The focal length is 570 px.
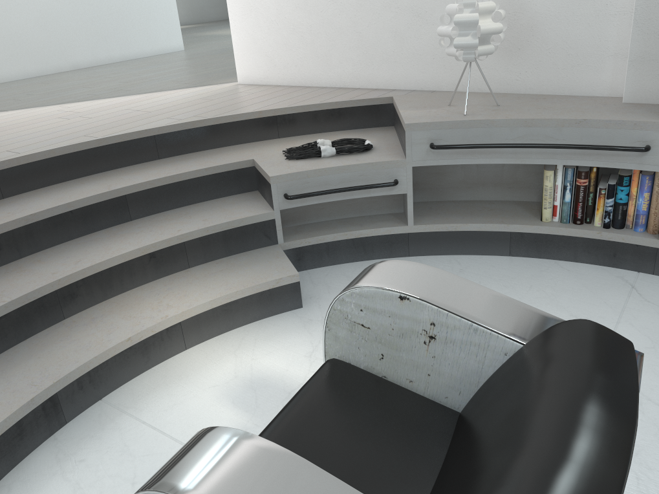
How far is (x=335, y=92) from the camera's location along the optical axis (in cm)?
354

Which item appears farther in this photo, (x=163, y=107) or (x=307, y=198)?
(x=163, y=107)

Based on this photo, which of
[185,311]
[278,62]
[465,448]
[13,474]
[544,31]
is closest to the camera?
[465,448]

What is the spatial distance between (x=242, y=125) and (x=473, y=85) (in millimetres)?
1324

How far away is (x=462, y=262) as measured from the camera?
9.35 ft

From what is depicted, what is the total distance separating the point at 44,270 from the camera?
7.65 feet

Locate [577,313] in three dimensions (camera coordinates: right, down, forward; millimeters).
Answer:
(1017, 274, 2355)

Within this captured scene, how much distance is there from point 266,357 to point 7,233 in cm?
121

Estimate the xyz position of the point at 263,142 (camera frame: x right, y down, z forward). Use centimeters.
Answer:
(-38, -60, 325)

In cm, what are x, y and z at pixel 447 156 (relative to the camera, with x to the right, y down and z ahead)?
(56, -43, 271)

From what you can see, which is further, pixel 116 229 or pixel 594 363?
pixel 116 229

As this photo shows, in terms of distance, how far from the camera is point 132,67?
5.81 metres

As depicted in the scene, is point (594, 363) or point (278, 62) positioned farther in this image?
point (278, 62)

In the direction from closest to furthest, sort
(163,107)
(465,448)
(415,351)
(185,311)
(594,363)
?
1. (594,363)
2. (465,448)
3. (415,351)
4. (185,311)
5. (163,107)

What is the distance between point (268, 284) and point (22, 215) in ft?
3.57

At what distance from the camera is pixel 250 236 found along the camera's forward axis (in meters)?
2.73

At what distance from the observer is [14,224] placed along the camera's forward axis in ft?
7.90

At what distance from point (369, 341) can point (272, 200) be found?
140 cm

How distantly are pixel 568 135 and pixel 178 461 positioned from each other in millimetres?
2223

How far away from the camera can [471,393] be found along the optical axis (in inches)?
52.9

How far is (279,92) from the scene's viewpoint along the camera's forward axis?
12.2 ft

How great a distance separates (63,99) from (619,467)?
435cm

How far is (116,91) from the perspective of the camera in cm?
435
